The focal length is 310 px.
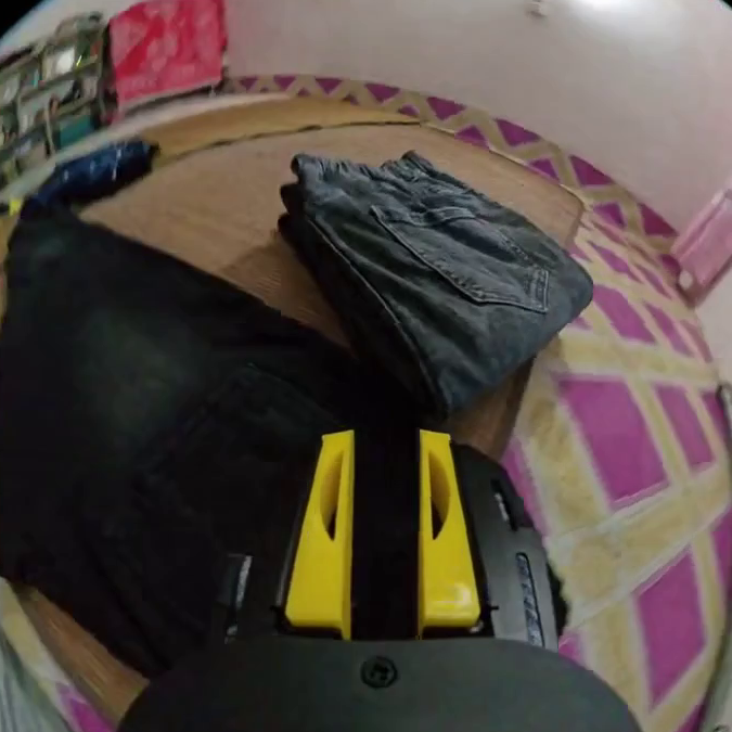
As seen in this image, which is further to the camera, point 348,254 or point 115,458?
point 348,254

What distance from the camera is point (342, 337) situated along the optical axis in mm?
340

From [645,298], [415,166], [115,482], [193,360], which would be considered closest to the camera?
[115,482]

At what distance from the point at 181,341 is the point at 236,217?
1.003 ft

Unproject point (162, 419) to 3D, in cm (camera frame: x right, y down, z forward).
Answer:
(-18.0, 3.8, 23.7)

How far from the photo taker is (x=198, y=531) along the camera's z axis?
19.0cm

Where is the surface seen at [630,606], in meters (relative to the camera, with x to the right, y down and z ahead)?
(0.304, 0.253, 0.191)

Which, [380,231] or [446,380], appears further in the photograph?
[380,231]

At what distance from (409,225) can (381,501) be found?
11.81 inches

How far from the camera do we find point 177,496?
0.664 feet

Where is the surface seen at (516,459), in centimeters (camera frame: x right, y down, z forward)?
(15.8, 9.3, 28.8)

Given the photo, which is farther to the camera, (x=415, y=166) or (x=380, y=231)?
(x=415, y=166)

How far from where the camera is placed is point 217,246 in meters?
0.428

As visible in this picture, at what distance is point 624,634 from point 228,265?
675 mm

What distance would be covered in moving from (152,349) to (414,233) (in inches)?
11.97

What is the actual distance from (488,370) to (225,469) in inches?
9.10

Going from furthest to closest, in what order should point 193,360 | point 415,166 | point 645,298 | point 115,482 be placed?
point 645,298 > point 415,166 > point 193,360 > point 115,482

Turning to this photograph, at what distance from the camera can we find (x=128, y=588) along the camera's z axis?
0.151m

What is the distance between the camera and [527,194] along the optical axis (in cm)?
97.3

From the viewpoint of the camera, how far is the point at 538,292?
0.319 m

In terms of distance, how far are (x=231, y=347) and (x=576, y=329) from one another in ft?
1.731

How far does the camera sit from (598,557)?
0.228 metres

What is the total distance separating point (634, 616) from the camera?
0.183 metres
